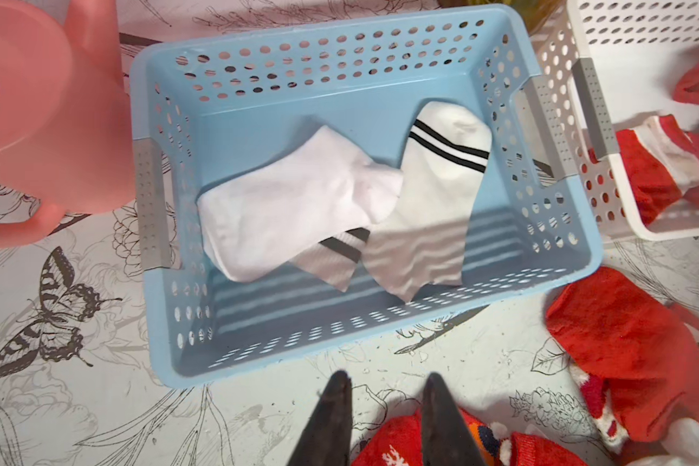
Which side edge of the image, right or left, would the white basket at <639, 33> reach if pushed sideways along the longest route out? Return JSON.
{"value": "left"}
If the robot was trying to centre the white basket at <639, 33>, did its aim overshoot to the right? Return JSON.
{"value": "no"}
